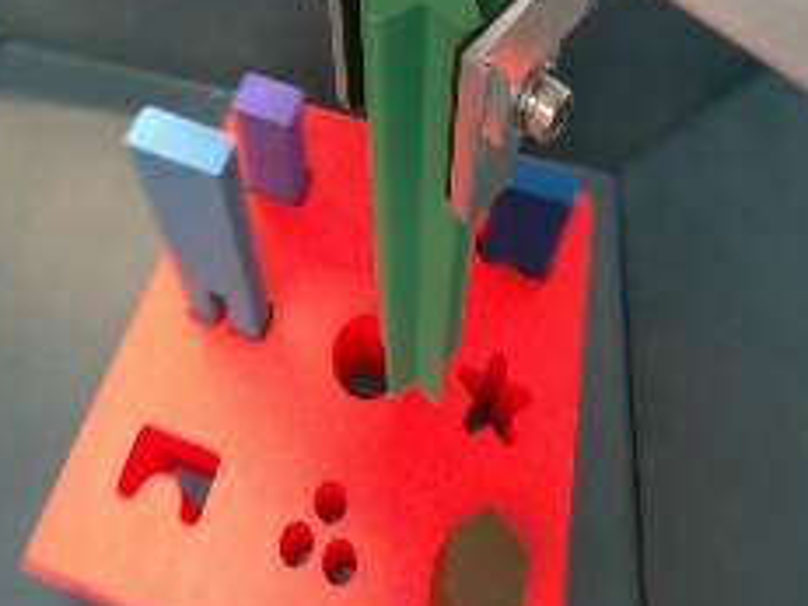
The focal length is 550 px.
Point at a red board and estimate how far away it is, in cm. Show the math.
Location: (299, 464)
Endpoints: (128, 336), (573, 484)
Size in pixels = √((573 - 128)² + (484 - 336)²) = 469 px
Real size ≈ 22.9 cm
Depth = focal length · real size / size in pixels = 550 · 22.9 / 469 = 26.9 cm
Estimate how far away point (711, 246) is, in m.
0.327
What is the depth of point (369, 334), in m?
0.300
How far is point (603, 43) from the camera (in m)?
0.353
